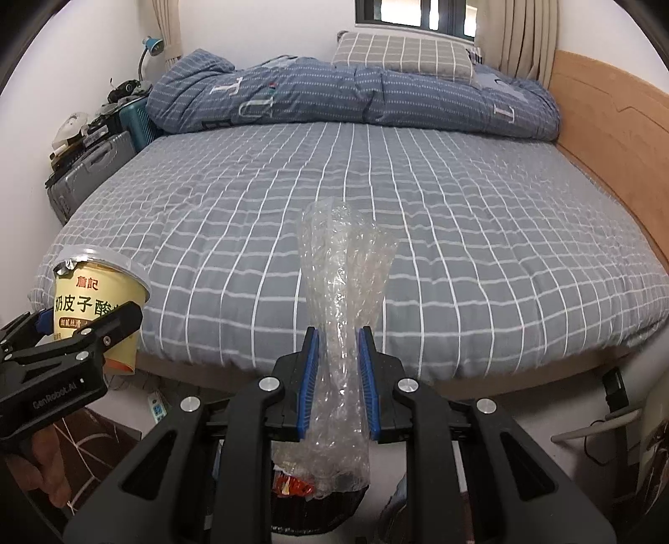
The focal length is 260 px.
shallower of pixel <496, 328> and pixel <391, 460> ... Pixel <496, 328>
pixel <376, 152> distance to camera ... 62.9 cm
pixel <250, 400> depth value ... 6.7 cm
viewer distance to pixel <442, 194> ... 46.6 cm
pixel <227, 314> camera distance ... 28.4 cm
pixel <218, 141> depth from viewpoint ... 75.7 cm
